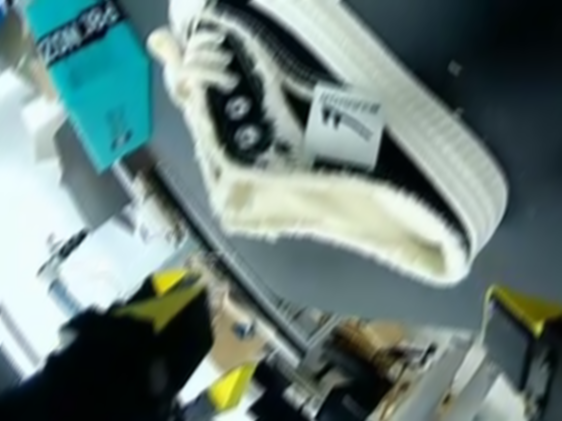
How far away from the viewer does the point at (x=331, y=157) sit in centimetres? The camera sees the point at (x=331, y=157) at a depth of 18.4 centimetres.
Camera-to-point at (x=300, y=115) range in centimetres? In camera coordinates, the point at (x=300, y=115) has a depth of 19.1 centimetres.
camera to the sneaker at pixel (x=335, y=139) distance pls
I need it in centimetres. From the look of it, the sneaker at pixel (x=335, y=139) is 18.3 centimetres from the camera.
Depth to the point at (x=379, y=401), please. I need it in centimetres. From where the picture was taken, the point at (x=379, y=401) is about 228.4 centimetres away.
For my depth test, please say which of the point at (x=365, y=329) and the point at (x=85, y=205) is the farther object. Of the point at (x=365, y=329) and the point at (x=85, y=205), the one sitting further away is the point at (x=85, y=205).
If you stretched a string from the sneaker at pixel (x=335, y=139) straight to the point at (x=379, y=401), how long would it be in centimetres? The sneaker at pixel (x=335, y=139) and the point at (x=379, y=401) are 254.3 centimetres apart.
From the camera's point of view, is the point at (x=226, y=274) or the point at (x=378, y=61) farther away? Between the point at (x=378, y=61) and the point at (x=226, y=274), the more distant from the lens is the point at (x=226, y=274).
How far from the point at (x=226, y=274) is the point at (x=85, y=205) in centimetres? The distance from the point at (x=85, y=205) to the point at (x=226, y=274) is 209.5 centimetres.
